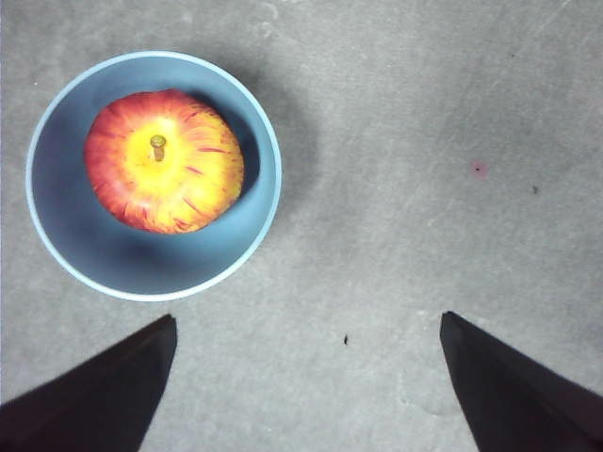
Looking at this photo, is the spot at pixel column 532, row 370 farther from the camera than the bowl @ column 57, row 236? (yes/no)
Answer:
No
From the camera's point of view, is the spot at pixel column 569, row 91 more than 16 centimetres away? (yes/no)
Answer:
Yes
